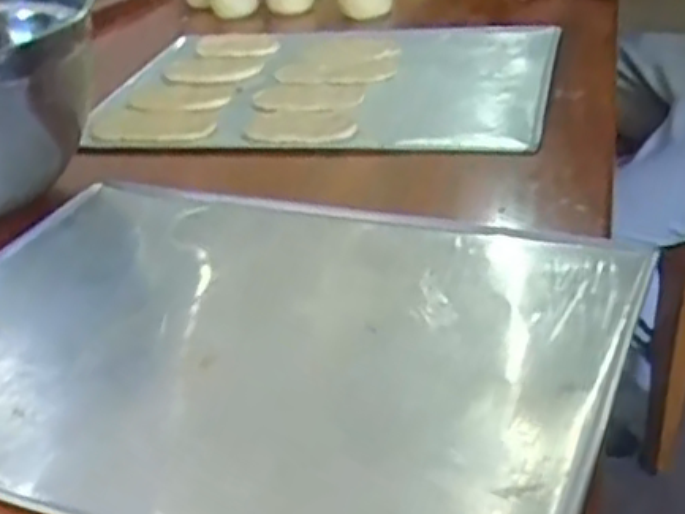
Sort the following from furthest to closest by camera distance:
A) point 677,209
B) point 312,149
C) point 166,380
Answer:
point 677,209, point 312,149, point 166,380

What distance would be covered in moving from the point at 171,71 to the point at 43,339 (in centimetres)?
51.4

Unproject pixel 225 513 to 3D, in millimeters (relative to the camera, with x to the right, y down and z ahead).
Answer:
(-55, 121, 440)

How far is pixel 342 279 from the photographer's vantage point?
2.069 feet

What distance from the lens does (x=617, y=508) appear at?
4.504ft

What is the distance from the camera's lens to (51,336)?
0.596 metres

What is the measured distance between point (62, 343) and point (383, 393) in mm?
214

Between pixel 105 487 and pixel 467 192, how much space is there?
435 millimetres

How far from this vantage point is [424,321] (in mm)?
567

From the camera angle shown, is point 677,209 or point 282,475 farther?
point 677,209

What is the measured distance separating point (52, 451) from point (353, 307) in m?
0.204

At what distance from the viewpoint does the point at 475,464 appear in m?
0.458

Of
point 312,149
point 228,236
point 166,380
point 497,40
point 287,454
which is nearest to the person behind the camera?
point 287,454

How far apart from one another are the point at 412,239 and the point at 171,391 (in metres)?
0.210

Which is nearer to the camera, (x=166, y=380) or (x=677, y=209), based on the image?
(x=166, y=380)

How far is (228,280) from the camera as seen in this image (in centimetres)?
63.3

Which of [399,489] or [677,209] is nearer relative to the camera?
[399,489]

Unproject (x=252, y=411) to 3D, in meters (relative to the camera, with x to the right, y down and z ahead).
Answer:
(-0.050, 0.085, 0.510)

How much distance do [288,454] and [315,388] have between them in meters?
0.051

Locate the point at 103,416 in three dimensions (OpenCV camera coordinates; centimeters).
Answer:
(-13.4, 9.0, 51.8)

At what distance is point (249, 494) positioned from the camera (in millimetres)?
453

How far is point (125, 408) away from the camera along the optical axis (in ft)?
1.711

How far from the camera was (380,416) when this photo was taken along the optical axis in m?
0.501
